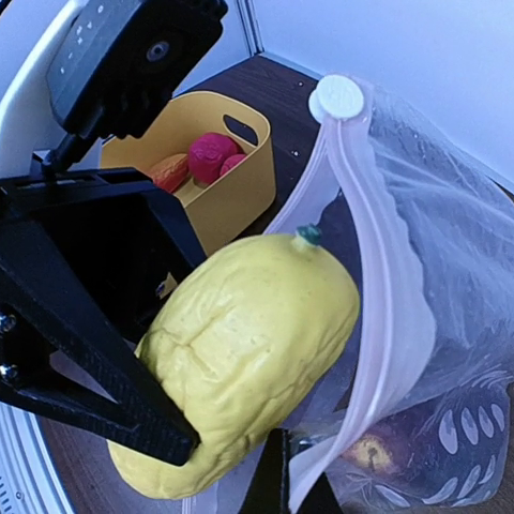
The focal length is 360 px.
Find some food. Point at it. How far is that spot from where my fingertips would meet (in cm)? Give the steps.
Where the fingertips would meet: at (292, 449), depth ≈ 9.2 cm
Food: at (242, 339), depth ≈ 8.0 cm
Forward = object depth - fingertip depth = 8.0 - 9.2 = -1.2 cm
Right of the fingertips ≈ -1.2 cm
Down from the fingertips ≈ -3.5 cm
Distance = √(forward² + right² + down²) = √((-1.2)² + (-1.2)² + (-3.5)²) = 3.9 cm
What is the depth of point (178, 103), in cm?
48.8
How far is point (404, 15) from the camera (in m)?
0.439
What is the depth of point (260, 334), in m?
0.080
